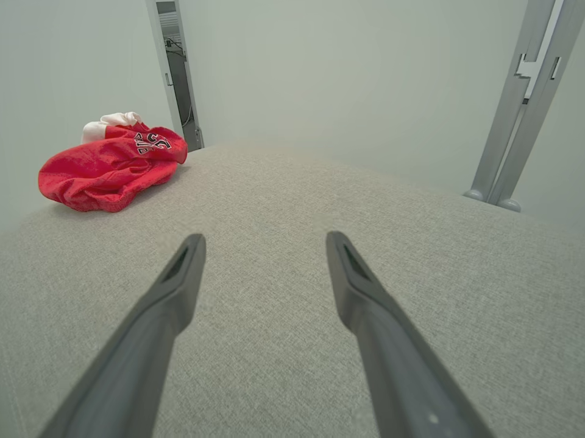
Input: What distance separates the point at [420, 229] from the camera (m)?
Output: About 0.326 m from the camera.
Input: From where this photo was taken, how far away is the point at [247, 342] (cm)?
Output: Depth: 21.6 cm.
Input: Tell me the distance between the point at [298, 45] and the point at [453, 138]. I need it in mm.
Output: ~448 mm
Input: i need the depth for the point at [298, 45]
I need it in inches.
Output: Its depth is about 31.4 in.
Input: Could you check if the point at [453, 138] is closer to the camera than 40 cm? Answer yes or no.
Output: No
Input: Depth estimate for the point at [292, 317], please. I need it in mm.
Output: About 232 mm from the camera.
